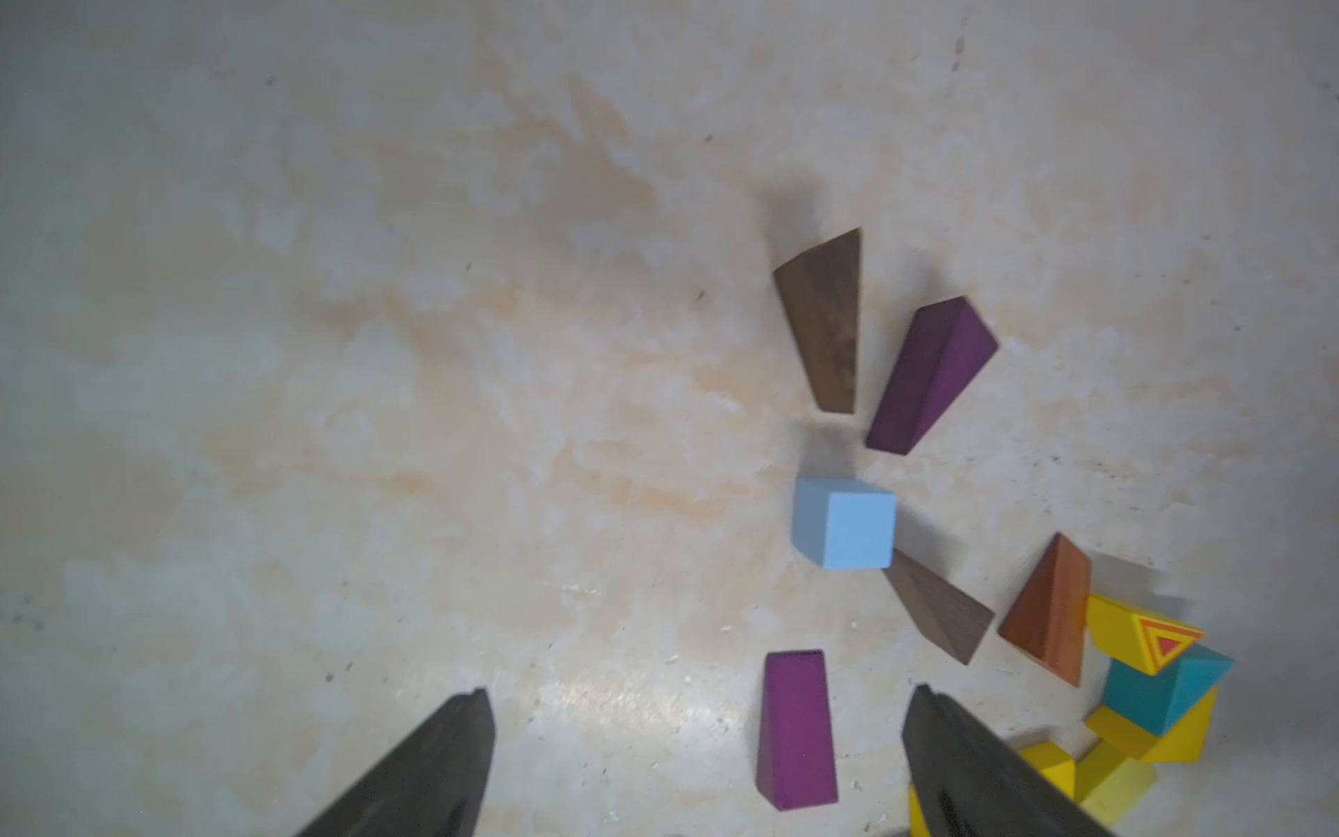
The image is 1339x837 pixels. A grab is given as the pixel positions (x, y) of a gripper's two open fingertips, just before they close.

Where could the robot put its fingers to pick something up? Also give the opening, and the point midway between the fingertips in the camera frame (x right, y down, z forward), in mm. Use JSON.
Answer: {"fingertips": [[829, 590], [829, 432]], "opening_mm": 66, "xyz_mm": [63, 28, 205]}

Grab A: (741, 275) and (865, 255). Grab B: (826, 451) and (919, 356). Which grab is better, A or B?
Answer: A

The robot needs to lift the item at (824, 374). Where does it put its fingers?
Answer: [[765, 363], [868, 269]]

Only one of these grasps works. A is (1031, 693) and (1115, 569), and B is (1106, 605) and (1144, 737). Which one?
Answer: A

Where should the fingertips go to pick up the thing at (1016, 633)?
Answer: [[1095, 672], [1146, 584]]

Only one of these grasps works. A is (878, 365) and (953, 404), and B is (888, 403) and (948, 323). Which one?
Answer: A

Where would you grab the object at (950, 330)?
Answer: [[851, 363], [958, 432]]

